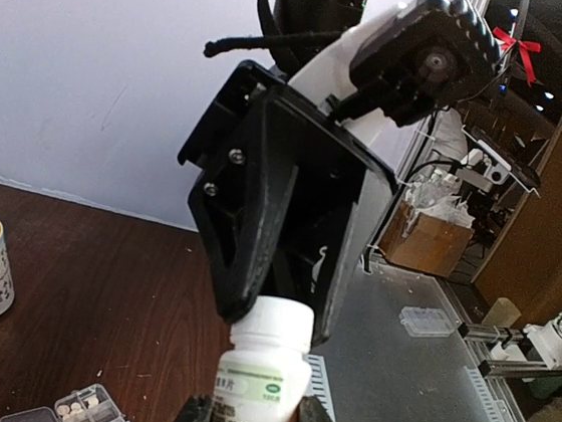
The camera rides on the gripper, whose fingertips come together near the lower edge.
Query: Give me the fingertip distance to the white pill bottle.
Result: 1.8cm
